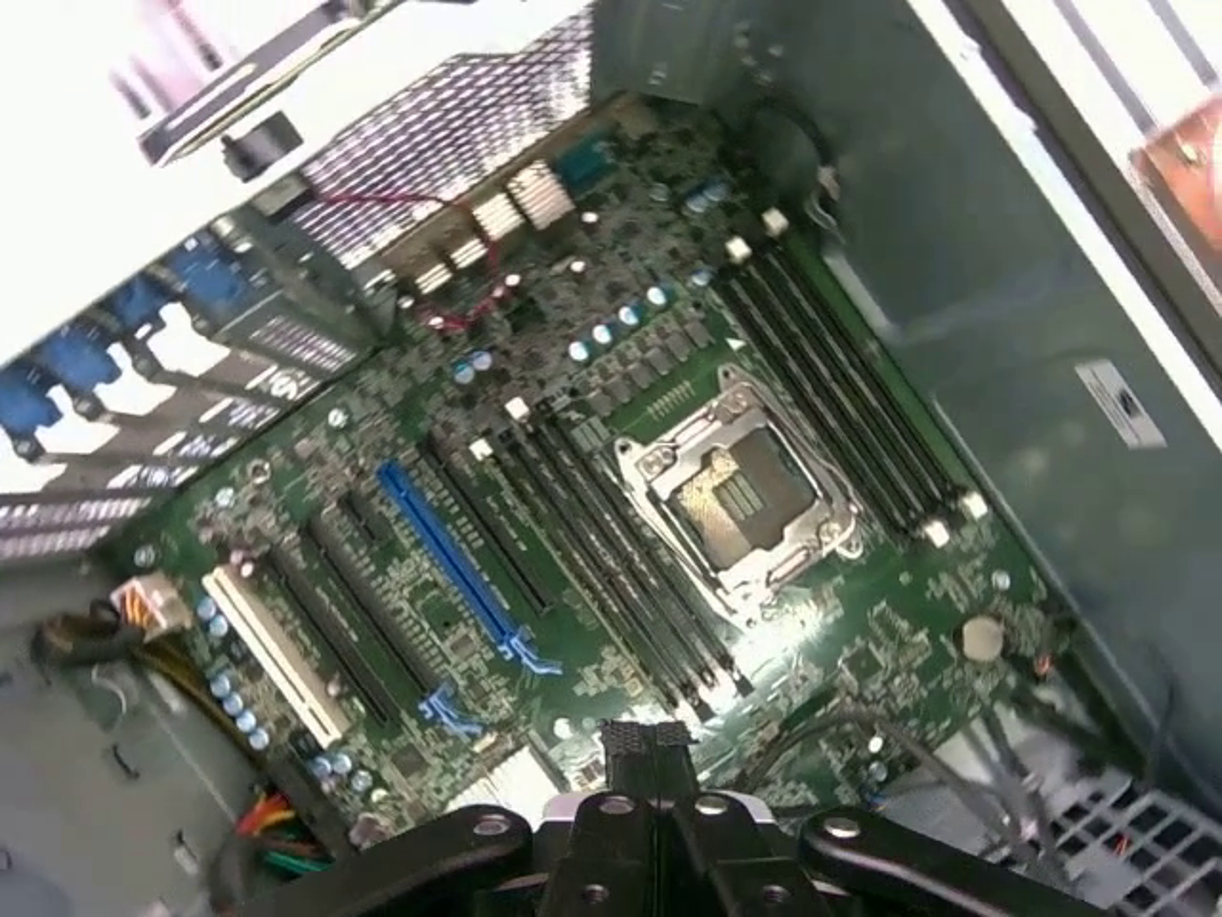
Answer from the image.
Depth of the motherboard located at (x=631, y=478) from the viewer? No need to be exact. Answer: It's 33 cm away.
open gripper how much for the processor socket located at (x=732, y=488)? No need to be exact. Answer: Approximately 8 cm.
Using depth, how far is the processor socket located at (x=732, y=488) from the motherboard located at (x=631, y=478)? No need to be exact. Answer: I get 4 cm.
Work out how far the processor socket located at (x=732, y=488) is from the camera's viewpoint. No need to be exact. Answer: Around 33 cm.
